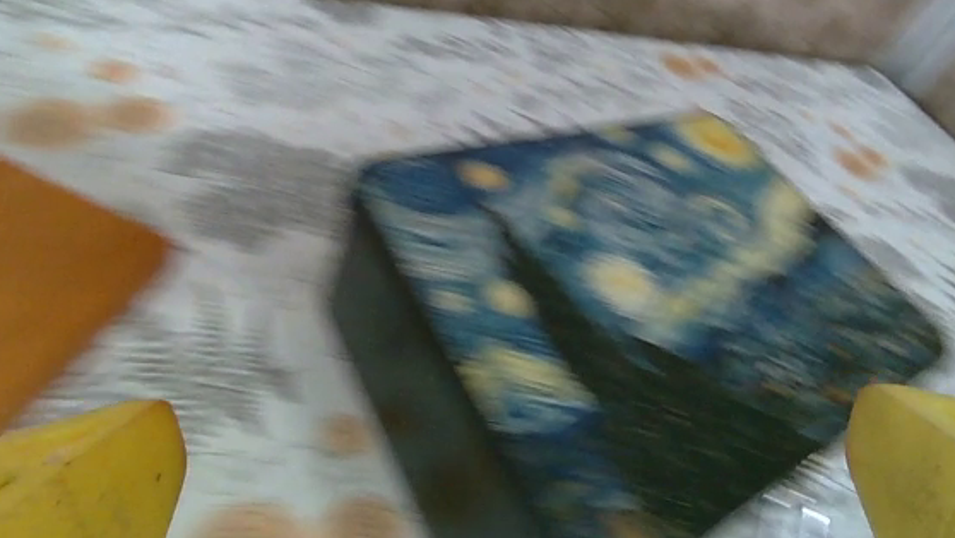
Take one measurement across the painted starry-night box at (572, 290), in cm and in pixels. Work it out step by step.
Physical size ≈ 17.1 cm
Edges: (469, 149), (733, 509)
Size in the image = √((733 - 469)² + (509 - 149)²) = 446 px
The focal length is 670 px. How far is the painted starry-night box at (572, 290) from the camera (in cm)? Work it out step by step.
Depth = focal length · physical size / size in the image = 670 · 17.1 / 446 = 25.7 cm
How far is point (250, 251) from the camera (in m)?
0.324
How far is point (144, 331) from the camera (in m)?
0.278
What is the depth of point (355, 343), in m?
0.285
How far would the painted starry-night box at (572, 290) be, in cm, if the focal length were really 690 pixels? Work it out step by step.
Depth = focal length · physical size / size in the image = 690 · 17.1 / 446 = 26.5 cm
